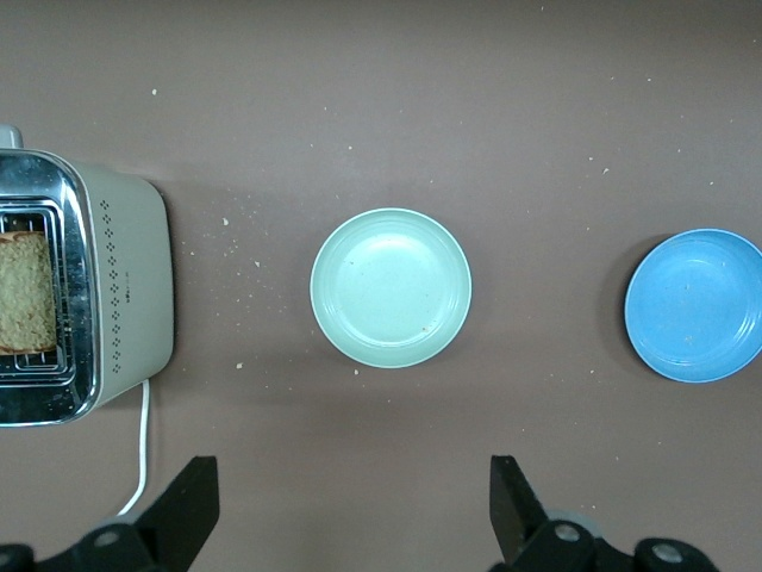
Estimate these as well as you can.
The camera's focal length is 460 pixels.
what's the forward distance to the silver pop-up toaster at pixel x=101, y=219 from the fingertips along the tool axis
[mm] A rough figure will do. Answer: 269 mm
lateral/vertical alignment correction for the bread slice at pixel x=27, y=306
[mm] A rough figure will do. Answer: Left: 301 mm, up: 28 mm
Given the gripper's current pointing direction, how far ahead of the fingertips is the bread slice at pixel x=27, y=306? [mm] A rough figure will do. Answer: 236 mm
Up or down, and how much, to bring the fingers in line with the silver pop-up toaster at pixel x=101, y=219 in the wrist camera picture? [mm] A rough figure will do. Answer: Up: 105 mm
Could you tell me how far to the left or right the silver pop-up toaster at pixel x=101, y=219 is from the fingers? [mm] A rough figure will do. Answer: Left: 252 mm
